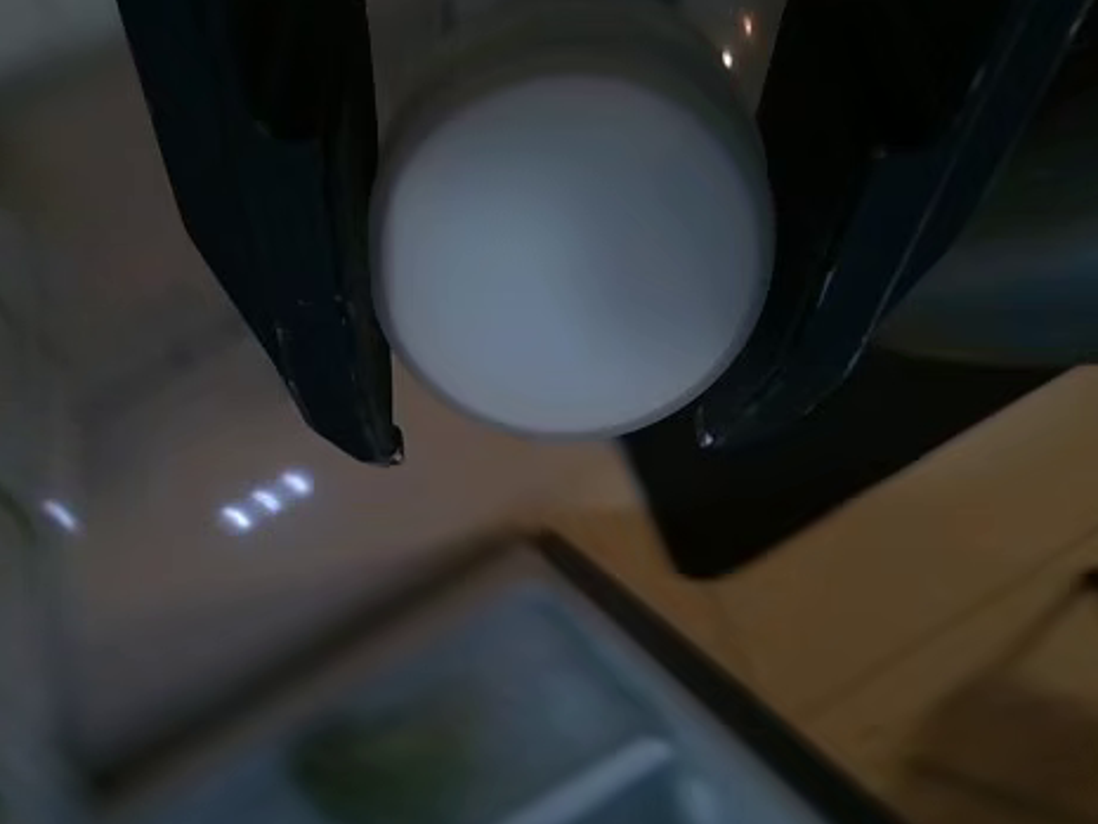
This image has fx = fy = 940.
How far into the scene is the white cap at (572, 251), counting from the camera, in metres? 0.08 m
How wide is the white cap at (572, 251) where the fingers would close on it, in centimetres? 3 cm
